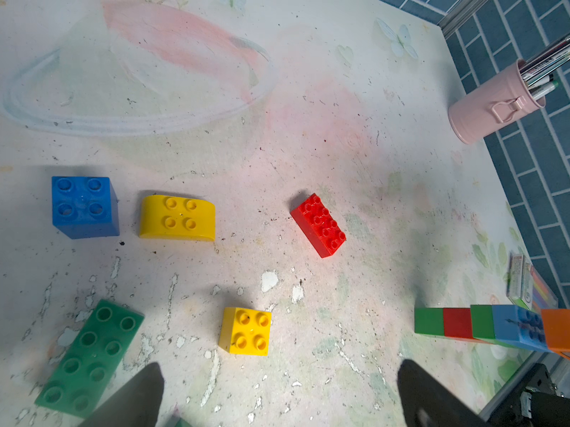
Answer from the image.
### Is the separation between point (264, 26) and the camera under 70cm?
yes

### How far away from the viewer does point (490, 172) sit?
~56.1cm

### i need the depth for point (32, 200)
~17.8cm

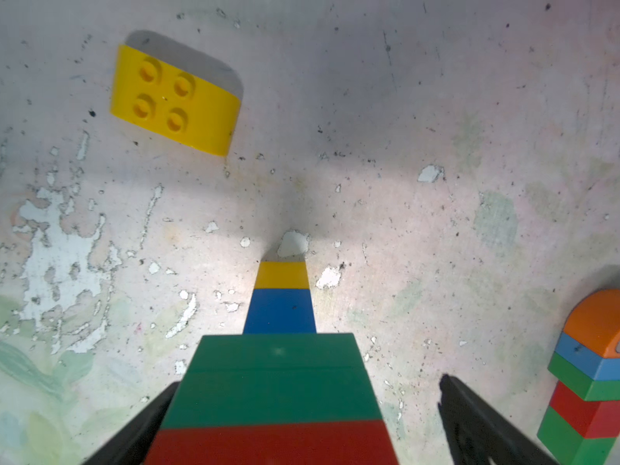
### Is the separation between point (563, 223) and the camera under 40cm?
yes

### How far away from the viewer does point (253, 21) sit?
~14.7cm

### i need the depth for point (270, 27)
~14.8cm

